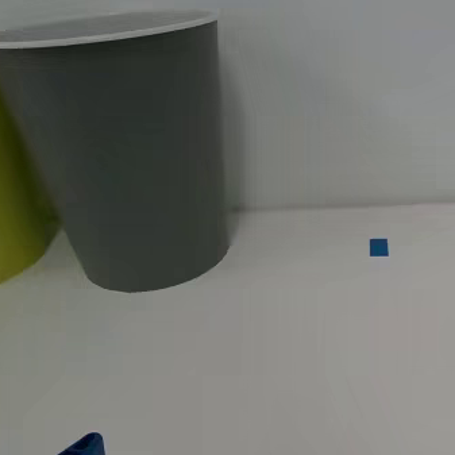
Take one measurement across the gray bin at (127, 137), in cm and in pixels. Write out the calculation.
True size ≈ 28.0 cm
Edge pixels: (96, 18), (126, 291)
Apparent size = √((126 - 96)² + (291 - 18)²) = 275 px
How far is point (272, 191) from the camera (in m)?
0.649
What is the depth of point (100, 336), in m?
0.461
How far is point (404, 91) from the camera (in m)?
0.577
